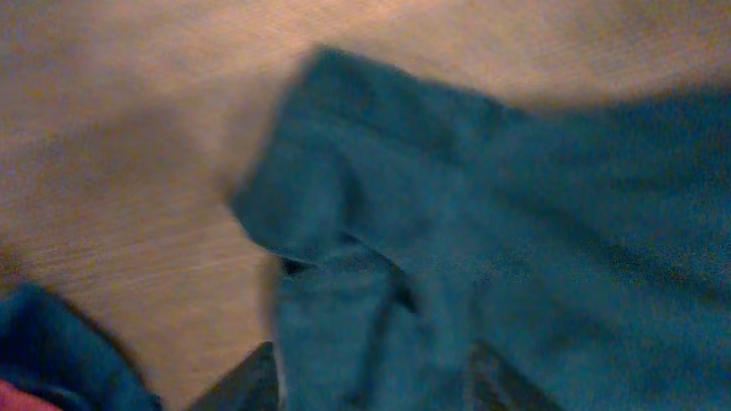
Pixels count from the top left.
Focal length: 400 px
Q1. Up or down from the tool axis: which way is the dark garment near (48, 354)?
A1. down

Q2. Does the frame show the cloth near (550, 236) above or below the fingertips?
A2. above

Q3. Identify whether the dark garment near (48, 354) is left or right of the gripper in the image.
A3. left

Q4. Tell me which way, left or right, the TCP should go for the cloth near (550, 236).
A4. right

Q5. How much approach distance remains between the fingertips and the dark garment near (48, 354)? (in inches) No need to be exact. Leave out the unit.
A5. 3

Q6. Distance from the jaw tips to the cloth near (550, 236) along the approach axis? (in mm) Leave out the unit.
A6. 103

